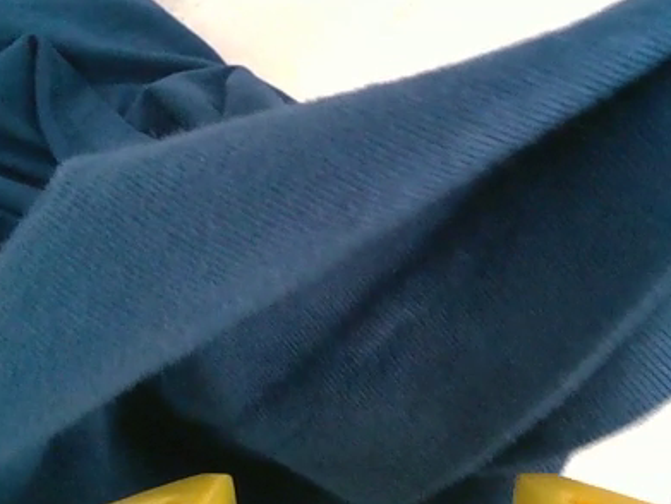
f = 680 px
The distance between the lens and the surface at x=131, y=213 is 7.5cm.
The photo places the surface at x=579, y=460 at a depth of 33.0cm.
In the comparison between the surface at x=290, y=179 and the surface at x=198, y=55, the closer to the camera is the surface at x=290, y=179.
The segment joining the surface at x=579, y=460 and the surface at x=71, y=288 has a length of 31.3cm.
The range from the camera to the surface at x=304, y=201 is 6.9cm.
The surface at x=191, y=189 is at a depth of 7.4cm.
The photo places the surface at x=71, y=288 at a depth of 7.5cm.
